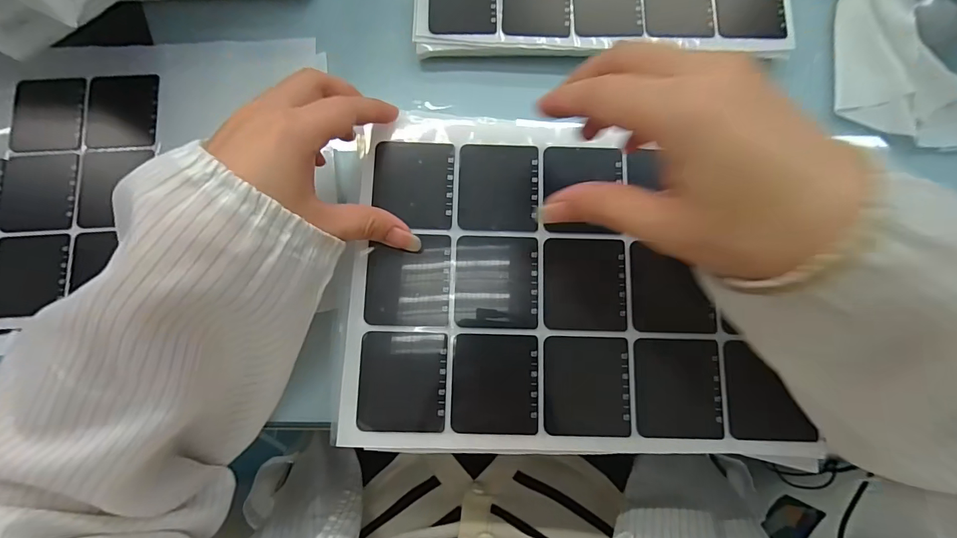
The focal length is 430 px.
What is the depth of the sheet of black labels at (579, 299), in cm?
25.5
